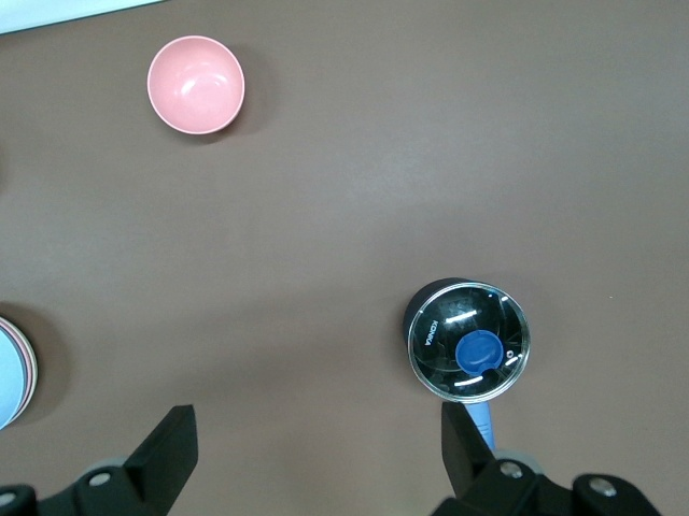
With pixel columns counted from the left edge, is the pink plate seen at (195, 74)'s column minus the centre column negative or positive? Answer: negative
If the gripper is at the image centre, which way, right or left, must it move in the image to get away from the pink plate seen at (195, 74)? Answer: right
